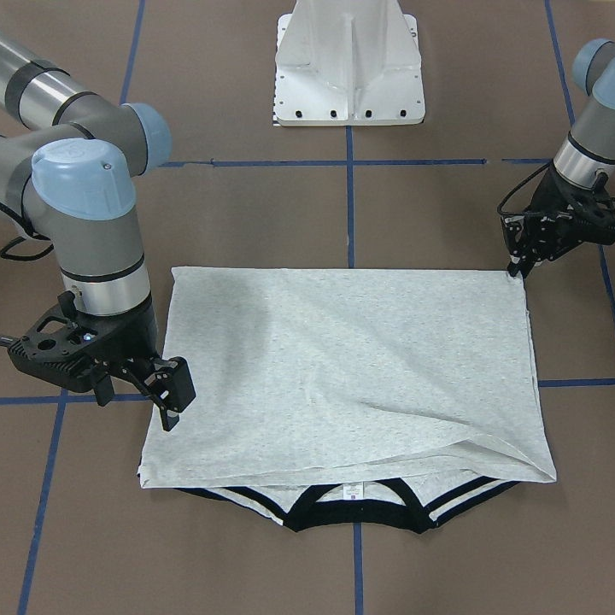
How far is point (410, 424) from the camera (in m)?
0.785
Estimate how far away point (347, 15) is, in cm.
90.6
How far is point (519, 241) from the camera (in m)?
0.855
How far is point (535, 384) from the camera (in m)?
0.841
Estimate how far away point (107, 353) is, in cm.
59.2
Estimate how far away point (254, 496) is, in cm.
75.6
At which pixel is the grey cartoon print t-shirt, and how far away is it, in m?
(325, 398), 0.809 m
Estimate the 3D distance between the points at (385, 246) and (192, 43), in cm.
56.1
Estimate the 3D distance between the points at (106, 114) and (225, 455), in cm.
43.6
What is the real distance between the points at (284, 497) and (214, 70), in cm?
77.2
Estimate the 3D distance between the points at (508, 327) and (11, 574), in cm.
71.5
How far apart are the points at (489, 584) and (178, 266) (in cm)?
62.6
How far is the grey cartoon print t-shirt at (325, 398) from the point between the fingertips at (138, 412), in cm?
23.5
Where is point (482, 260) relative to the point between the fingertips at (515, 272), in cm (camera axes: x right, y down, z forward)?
-4.8, -2.0, 2.3
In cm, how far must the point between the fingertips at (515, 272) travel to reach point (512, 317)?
8.0
